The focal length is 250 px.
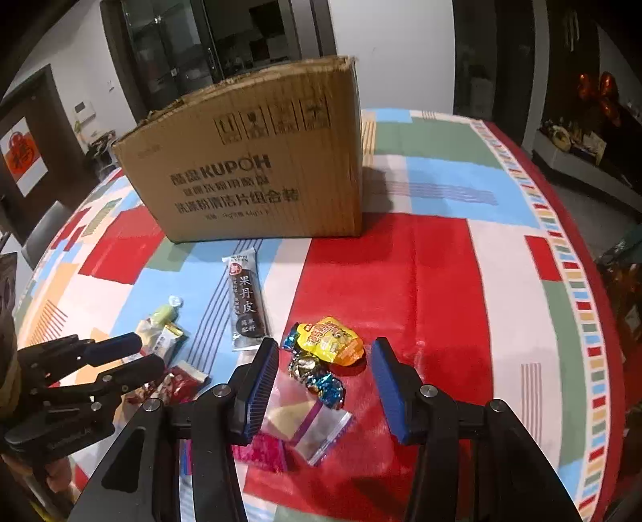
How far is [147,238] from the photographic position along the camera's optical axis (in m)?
0.30

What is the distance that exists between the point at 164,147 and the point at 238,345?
0.18m

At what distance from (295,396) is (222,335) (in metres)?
0.09

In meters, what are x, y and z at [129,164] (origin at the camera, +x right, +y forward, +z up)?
(-0.191, 0.167, 0.110)

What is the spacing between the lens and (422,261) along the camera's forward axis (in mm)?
203

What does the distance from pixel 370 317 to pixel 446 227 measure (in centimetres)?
12.6

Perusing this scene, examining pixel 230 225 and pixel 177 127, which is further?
pixel 230 225

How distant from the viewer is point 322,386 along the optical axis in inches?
5.54

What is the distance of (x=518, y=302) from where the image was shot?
16.2 centimetres

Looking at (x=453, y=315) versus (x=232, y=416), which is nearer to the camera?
(x=232, y=416)

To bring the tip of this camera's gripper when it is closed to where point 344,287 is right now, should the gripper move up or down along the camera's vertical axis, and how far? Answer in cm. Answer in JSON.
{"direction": "up", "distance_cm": 2.8}

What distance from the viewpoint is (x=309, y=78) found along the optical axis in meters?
0.11

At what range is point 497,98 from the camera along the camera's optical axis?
1.89 m

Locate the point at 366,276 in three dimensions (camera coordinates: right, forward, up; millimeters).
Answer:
(35, 202, 0)

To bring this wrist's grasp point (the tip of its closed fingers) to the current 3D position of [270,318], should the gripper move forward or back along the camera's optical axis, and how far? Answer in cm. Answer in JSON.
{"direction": "forward", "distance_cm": 6.2}

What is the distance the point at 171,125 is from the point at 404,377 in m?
0.22

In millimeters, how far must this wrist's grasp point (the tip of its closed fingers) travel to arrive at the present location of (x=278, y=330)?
66

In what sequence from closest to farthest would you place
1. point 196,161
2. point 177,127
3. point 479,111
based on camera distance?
point 177,127 → point 196,161 → point 479,111

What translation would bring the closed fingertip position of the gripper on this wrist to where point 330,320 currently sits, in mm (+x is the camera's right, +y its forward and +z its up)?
(3, 45, 5)

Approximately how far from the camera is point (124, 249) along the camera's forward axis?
0.975ft

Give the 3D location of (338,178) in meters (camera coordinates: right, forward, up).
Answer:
(0.010, 0.175, 0.073)

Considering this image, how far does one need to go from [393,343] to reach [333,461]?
0.09 m

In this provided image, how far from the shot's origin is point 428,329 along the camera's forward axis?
0.547ft

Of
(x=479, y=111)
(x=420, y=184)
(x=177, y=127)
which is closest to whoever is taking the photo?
(x=177, y=127)

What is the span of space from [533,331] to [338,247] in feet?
0.63

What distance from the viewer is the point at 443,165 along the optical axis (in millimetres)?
294

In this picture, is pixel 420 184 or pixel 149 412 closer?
pixel 149 412
